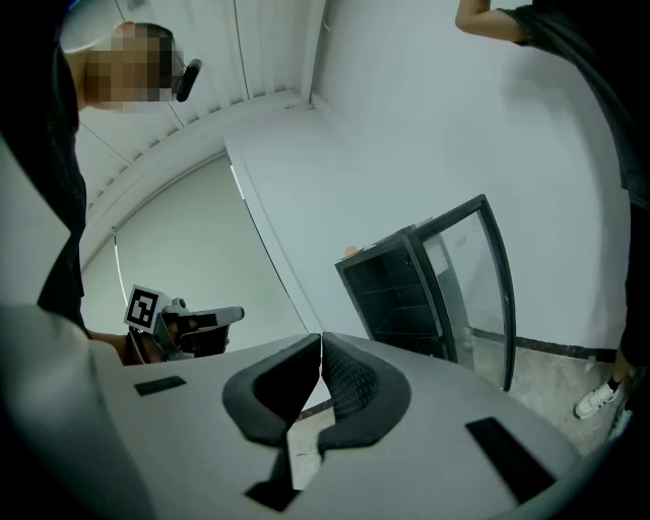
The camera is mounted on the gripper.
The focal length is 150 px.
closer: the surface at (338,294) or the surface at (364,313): the surface at (364,313)
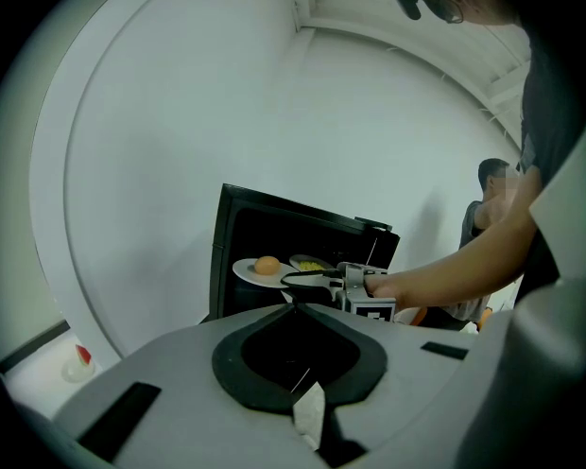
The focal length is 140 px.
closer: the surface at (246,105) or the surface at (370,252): the surface at (370,252)
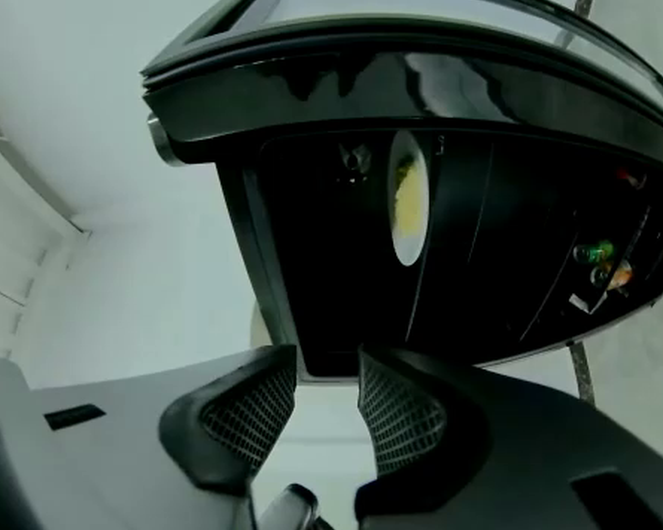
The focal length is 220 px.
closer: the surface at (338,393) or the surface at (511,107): the surface at (511,107)
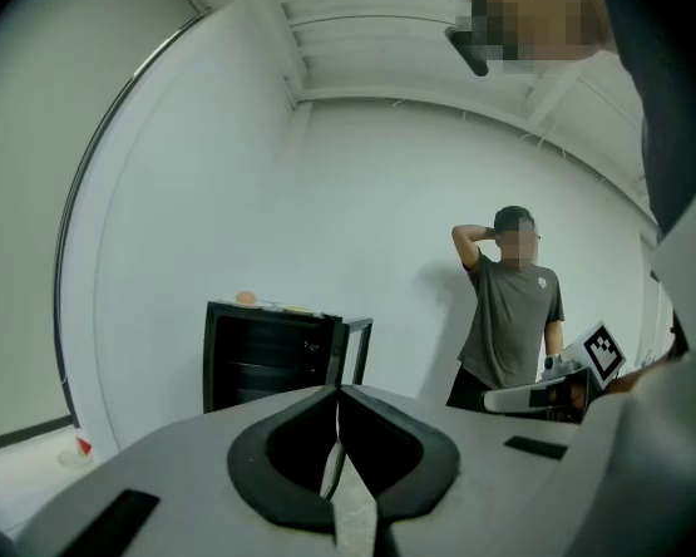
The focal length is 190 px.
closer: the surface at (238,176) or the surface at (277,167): the surface at (238,176)
